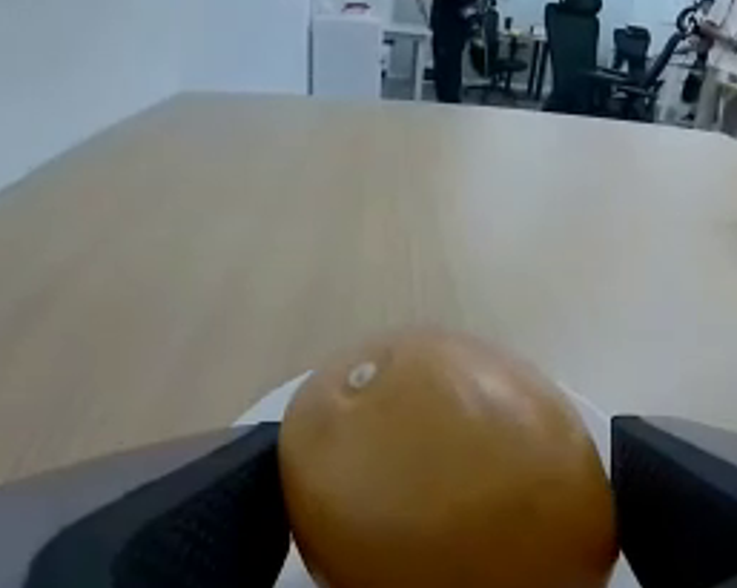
In three-dimensional space, how far apart are the smooth round orange-coloured fruit at (445, 500) and point (153, 124), in metres? Round it. Just the number.
Answer: 0.56
Tell me how far into the scene the smooth round orange-coloured fruit at (445, 500) sits, measured from the camera. I need it in metres. Round it. Just the number.
Answer: 0.07
nearer the camera? point (84, 87) or point (282, 176)
Answer: point (282, 176)
What is the distance between the camera and point (704, 222), in metres? Round it. Just the number.
Answer: 0.31
Could you estimate how far point (574, 64) is from the camera, in metres? Round it. Just the number.
Answer: 1.72
Can you estimate how far point (574, 64) is from point (84, 87), in metres? Round it. Just the number.
Answer: 2.03
Could you tell me how far apart point (652, 153) and point (282, 176) really are, in metres? Round it. Just the number.
Answer: 0.48
Depth reading at point (153, 124), in metres? Round it. Just the number.
Answer: 0.49
